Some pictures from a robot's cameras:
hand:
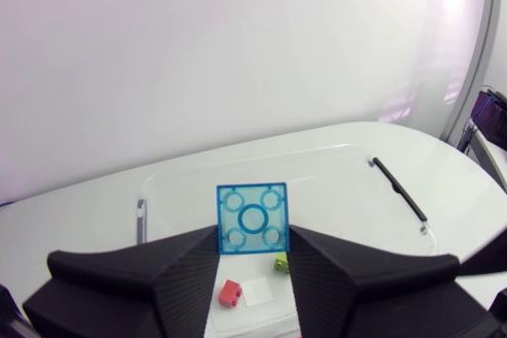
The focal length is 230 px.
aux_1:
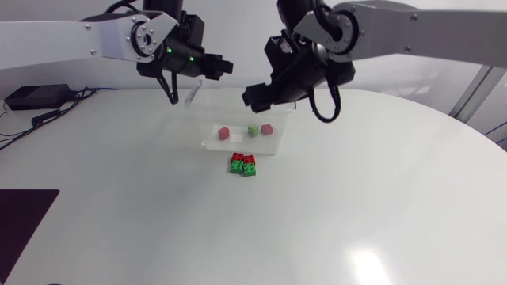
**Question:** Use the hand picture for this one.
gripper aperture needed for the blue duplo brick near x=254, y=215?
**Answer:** About 32 mm.

